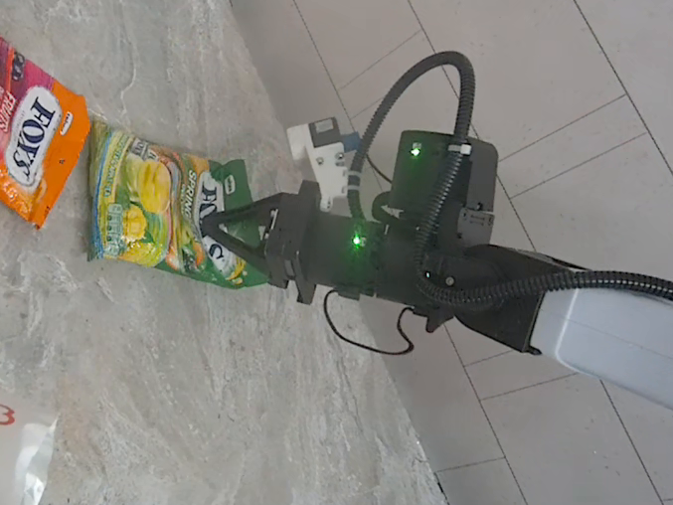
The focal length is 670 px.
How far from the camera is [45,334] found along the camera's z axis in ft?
1.482

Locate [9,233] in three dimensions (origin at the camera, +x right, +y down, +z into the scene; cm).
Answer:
(-24.7, -1.2, 45.4)

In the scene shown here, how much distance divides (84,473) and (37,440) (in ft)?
0.959

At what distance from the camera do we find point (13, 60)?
48.2 centimetres

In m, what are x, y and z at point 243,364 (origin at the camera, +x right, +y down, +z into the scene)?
(-0.092, 0.096, 0.608)

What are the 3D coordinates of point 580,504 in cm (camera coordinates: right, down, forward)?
(23.8, 24.8, 81.2)

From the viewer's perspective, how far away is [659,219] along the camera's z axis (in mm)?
732

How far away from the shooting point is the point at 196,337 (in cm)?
57.2

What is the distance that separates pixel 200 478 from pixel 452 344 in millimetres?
409

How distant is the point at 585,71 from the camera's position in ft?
2.419

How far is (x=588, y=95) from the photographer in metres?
0.740

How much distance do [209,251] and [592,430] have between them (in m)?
0.446

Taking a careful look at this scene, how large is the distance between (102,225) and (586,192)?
49.1 centimetres

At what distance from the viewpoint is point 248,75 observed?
789mm

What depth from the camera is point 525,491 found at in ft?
2.752

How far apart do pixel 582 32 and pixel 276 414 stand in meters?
0.462

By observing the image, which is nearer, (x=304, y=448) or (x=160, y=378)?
(x=160, y=378)

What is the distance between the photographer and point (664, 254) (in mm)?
735

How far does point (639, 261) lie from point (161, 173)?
47.2 cm
